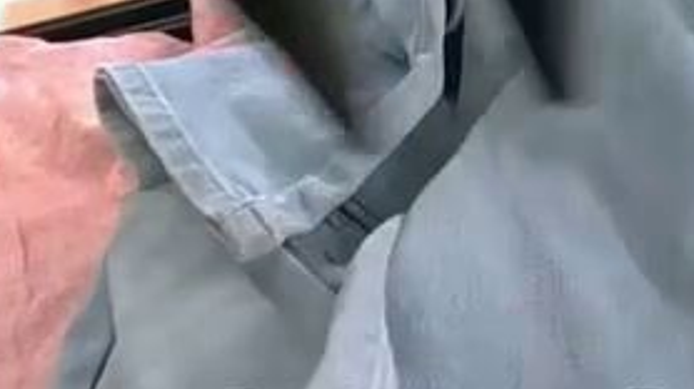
Input: How far is point [178, 362] from me, looking through this camera?
Output: 272 mm.
Input: How far is point [635, 73] from me, looking through this camera?
Output: 342 mm.
Input: How far is point [205, 250] from me, looking through this camera?
Output: 301 mm.
Input: How far is point [657, 238] from me, looking through this camera?
Output: 298 mm.
Input: How far is point [131, 297] from me, looking through this camera?
Output: 294 mm.
